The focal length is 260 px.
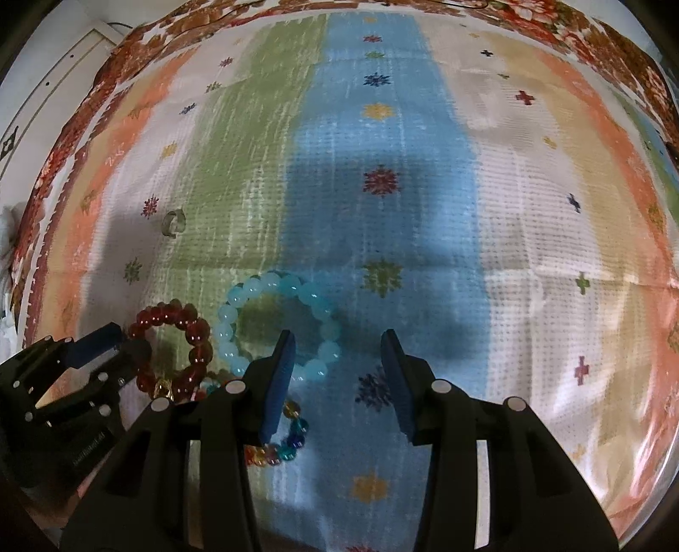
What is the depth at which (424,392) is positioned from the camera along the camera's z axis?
77 millimetres

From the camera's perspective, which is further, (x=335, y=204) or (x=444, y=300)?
(x=335, y=204)

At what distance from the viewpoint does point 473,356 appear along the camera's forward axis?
11.9 centimetres

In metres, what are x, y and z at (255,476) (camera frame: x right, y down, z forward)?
(-0.050, 0.120, 0.115)

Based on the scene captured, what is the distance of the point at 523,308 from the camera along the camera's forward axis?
0.121 meters

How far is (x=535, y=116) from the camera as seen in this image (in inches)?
5.96

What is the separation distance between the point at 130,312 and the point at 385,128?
23.3 centimetres

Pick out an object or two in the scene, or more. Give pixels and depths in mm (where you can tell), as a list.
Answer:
- striped cloth [531, 255]: 127 mm
- pale blue bracelet [272, 283]

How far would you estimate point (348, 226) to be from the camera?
146 millimetres

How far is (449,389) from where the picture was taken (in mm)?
75

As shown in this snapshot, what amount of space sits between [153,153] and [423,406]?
0.980 feet

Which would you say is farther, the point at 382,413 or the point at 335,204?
the point at 335,204

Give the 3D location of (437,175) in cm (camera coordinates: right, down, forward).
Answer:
(6.1, -6.2, 14.6)

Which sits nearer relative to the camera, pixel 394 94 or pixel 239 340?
pixel 239 340

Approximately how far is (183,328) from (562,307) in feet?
0.789

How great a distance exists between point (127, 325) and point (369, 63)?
1.035ft

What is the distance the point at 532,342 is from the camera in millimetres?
116

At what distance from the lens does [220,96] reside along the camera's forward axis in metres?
0.203
